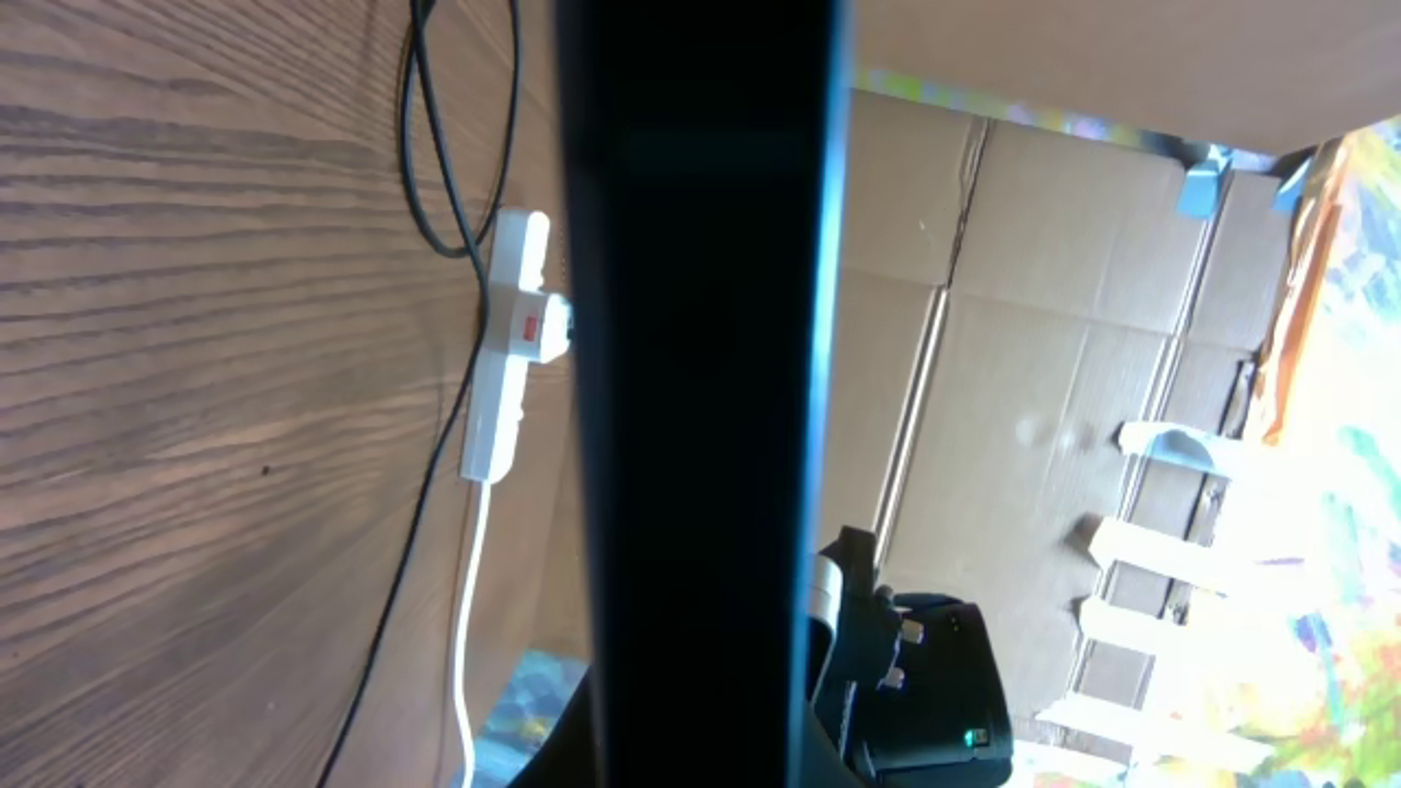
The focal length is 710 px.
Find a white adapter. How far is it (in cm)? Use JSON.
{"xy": [533, 316], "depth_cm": 49.8}
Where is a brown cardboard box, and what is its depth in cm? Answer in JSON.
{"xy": [1110, 294], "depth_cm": 89.1}
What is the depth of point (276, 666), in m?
0.33
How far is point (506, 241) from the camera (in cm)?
50.1
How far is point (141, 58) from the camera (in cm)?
19.6
